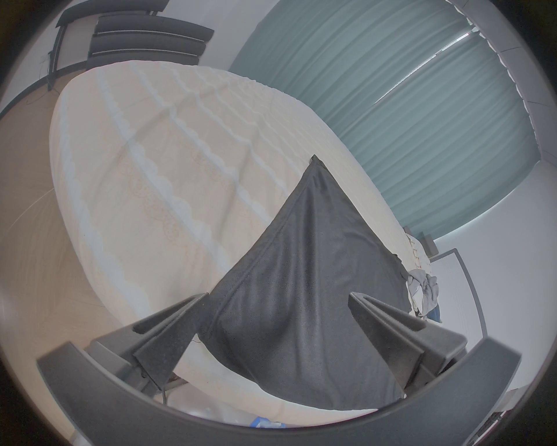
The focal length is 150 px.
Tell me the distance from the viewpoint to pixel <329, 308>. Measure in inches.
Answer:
approx. 7.1 inches
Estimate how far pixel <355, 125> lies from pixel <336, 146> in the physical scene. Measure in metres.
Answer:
approx. 0.811 metres
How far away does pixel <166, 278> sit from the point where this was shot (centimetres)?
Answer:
approx. 9.3 centimetres
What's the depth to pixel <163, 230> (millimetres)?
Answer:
approx. 105 millimetres
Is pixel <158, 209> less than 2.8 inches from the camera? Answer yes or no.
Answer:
no
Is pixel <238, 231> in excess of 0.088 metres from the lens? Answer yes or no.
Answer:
yes
